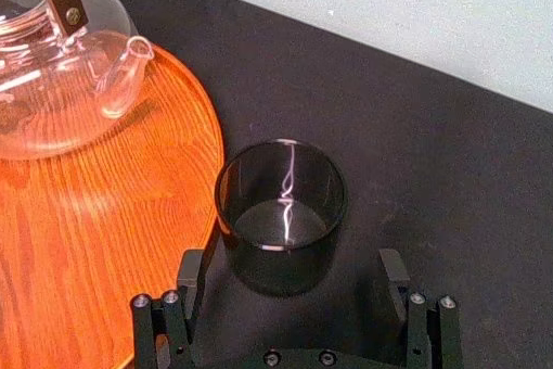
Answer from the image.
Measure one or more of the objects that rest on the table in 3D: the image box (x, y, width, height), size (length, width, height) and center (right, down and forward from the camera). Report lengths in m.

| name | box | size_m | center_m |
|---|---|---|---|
| dark glass cup | [215, 139, 132, 157] | [0.065, 0.064, 0.059] | [0.002, 0.019, 0.233] |

